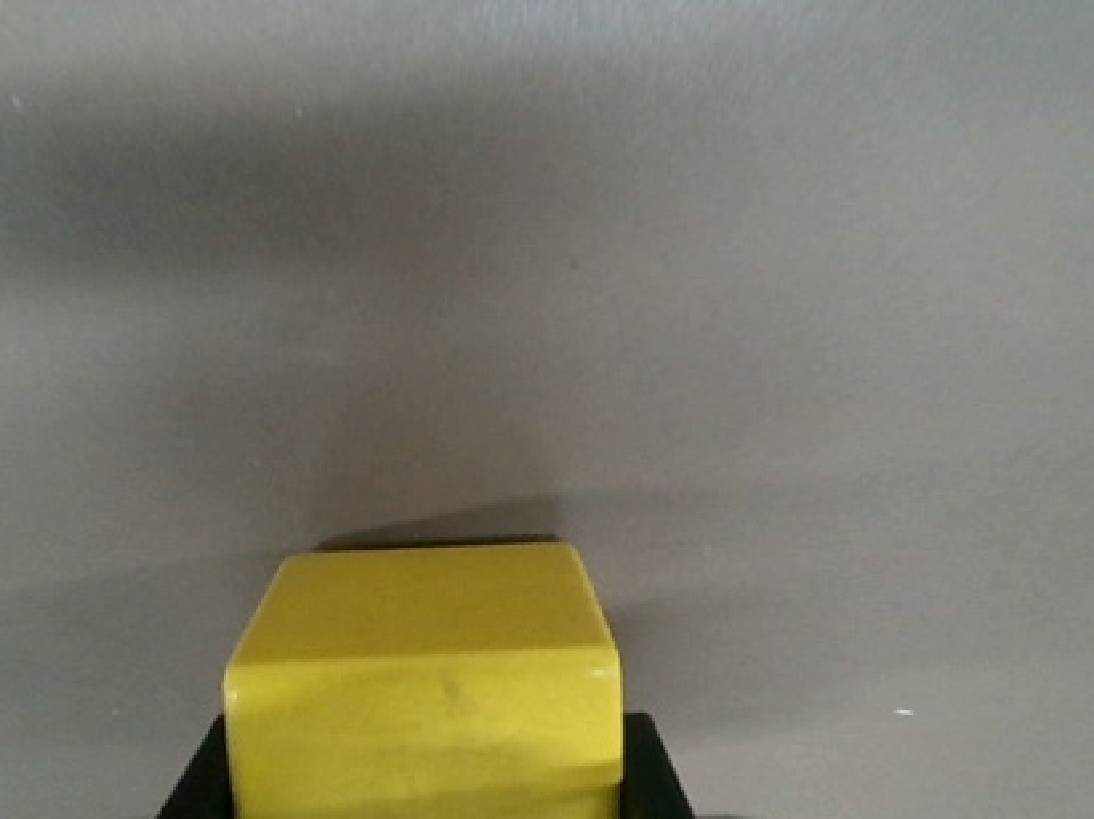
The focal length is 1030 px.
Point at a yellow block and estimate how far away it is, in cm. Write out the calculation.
Pixel: (424, 695)
Endpoints: (234, 789), (620, 768)
Size in pixels = √((620 - 234)² + (789 - 768)²) = 387 px
Physical size ≈ 5.2 cm
Depth = focal length × physical size / size in pixels = 1030 × 5.2 / 387 = 13.8 cm
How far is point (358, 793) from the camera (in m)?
0.138
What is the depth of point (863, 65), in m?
0.165
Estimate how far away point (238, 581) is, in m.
0.189
